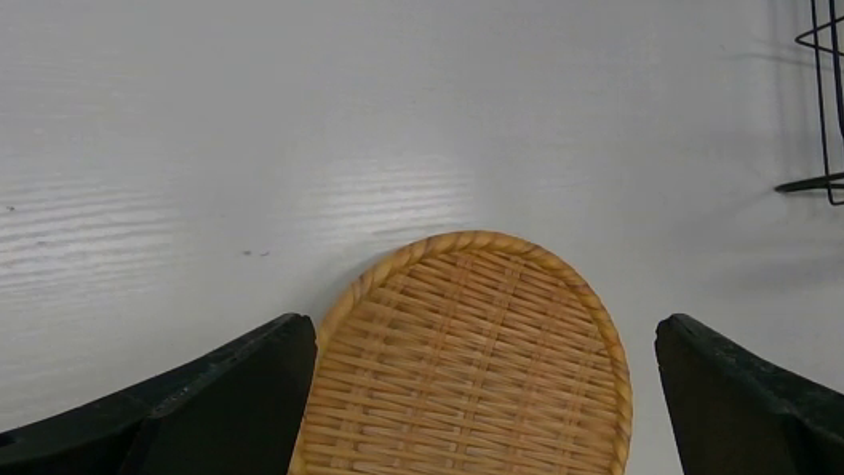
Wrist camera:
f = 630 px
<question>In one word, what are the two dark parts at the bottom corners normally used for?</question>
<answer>Gripping</answer>
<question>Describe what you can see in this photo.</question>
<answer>A round woven tray in a tan, wicker-like material lies on a pale, lightly grained surface, with its lower part cut off by the frame. Two dark gripper fingers reach in from the bottom corners on either side of it. Part of a black wire object shows at the upper right.</answer>
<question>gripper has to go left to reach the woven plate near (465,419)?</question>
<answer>Yes</answer>
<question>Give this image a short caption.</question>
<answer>Woven tray between two gripper fingers</answer>
